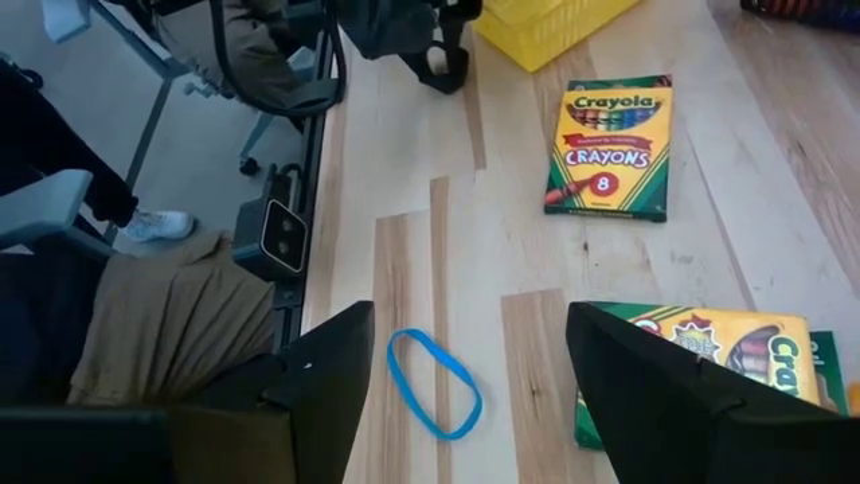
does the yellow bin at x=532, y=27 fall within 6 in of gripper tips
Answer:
Nope.
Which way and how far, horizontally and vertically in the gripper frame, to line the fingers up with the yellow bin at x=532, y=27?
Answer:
Right: 2.5 in / up: 3.6 in.
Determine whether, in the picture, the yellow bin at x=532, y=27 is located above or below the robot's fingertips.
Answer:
Above.
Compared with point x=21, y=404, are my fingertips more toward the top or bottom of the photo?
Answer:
Top.
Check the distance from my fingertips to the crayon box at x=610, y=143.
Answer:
Approx. 8.8 in.
